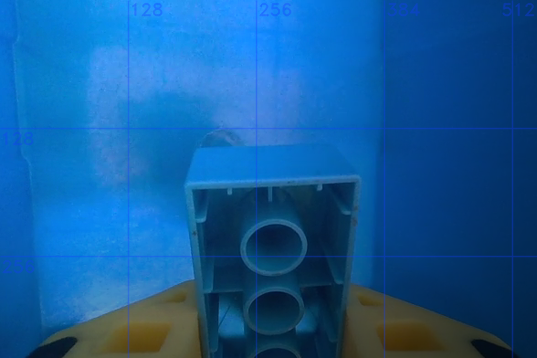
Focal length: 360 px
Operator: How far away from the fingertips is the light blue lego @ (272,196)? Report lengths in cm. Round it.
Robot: 3 centimeters
